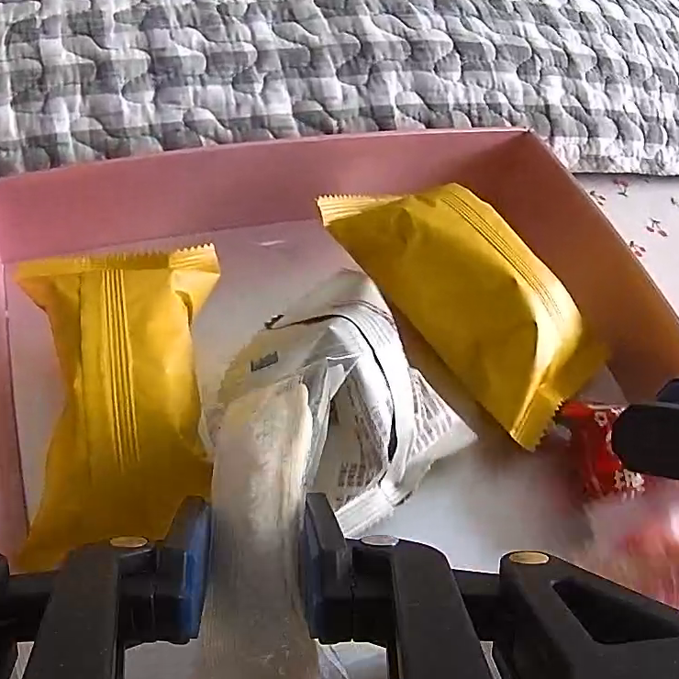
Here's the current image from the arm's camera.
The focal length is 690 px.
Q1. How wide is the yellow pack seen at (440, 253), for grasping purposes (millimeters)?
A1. around 53 mm

